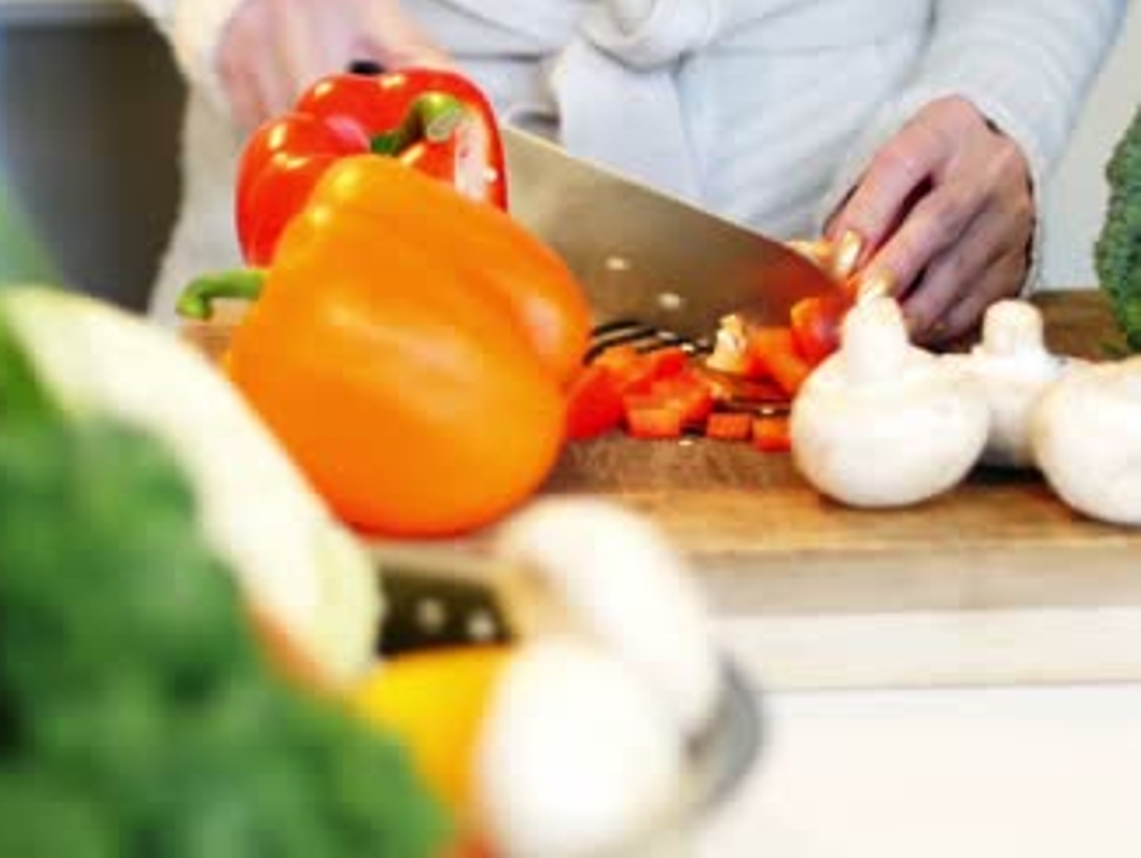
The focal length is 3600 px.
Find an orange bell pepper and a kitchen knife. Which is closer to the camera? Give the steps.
Orange bell pepper: at (407, 348), depth ≈ 101.5 cm
Kitchen knife: at (652, 246), depth ≈ 116.3 cm
Comparison: 101.5 < 116.3
Closer to the camera: orange bell pepper
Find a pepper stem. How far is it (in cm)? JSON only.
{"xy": [425, 124], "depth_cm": 119.2}
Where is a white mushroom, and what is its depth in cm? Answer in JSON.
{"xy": [614, 597], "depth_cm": 73.7}
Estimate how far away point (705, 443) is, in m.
1.10
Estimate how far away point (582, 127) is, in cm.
133.2
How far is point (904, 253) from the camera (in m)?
1.24
